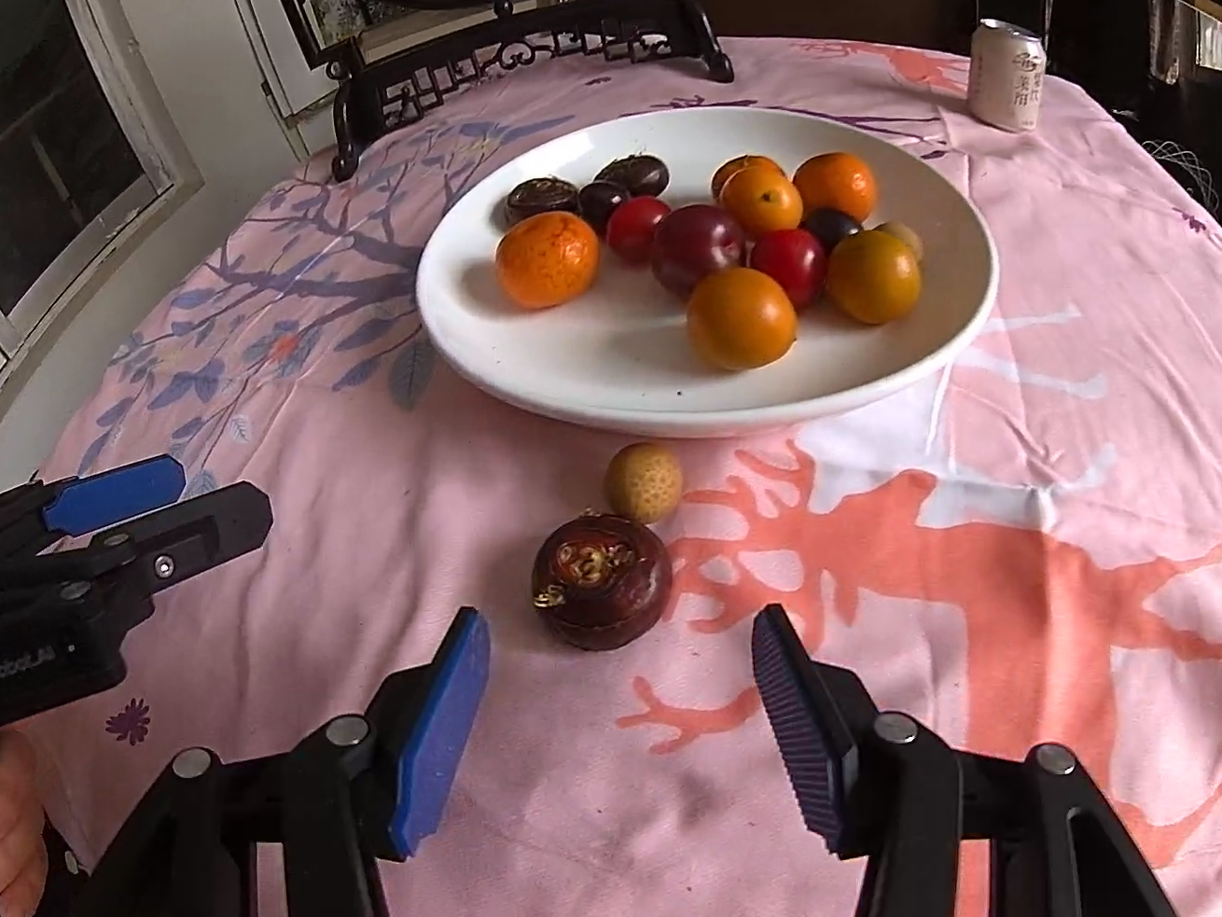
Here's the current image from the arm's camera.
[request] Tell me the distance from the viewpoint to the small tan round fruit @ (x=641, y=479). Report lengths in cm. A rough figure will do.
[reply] 17 cm.
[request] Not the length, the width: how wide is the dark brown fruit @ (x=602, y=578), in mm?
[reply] 39 mm.
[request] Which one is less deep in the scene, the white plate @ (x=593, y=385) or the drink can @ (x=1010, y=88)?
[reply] The white plate.
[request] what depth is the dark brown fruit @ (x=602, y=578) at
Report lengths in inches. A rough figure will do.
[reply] 6 in.
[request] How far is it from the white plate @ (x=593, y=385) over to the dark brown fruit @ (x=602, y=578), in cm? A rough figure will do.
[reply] 8 cm.
